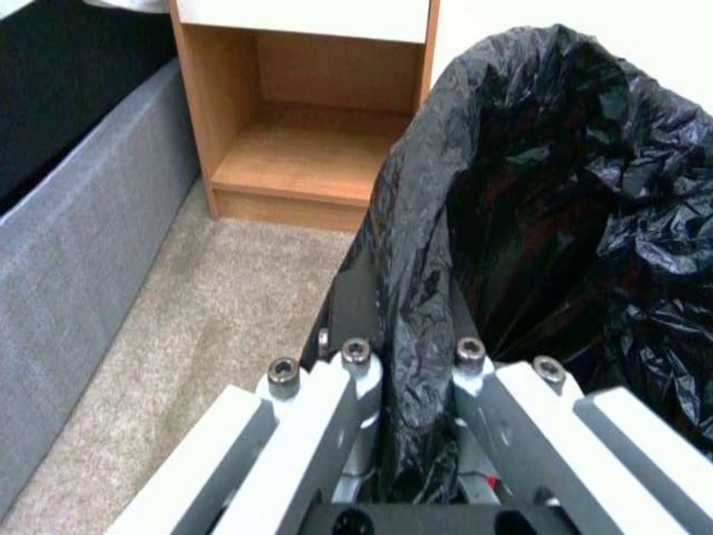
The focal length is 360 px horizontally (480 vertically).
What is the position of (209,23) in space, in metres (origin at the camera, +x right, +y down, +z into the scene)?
(-0.221, -0.272, 0.543)

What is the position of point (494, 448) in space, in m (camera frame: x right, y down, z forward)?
(0.032, 0.032, 0.084)

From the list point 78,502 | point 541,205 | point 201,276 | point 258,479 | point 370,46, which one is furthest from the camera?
point 370,46

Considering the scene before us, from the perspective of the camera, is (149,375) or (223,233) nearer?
(149,375)

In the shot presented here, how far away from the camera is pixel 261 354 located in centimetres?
53.8

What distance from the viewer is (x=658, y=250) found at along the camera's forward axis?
173 mm

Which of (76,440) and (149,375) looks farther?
(149,375)

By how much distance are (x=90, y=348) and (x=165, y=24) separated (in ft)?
1.557

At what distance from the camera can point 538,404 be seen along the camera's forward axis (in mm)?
74

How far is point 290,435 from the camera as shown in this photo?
72 mm

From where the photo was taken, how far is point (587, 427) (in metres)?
0.070

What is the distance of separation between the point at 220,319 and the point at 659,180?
55.0 centimetres

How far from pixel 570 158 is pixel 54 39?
1.962ft

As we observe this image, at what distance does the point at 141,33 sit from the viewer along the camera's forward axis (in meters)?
0.625

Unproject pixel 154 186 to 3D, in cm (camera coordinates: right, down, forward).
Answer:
(-35.5, -10.4, 63.6)

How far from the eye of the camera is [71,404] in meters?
0.463

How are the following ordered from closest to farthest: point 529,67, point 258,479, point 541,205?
point 258,479 < point 529,67 < point 541,205

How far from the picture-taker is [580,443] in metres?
0.066

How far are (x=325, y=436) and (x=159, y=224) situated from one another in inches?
26.91

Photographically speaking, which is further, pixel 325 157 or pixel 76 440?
pixel 325 157

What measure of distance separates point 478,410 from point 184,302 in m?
0.594

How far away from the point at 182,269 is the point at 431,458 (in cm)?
63.8

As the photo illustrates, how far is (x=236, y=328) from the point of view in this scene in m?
0.564
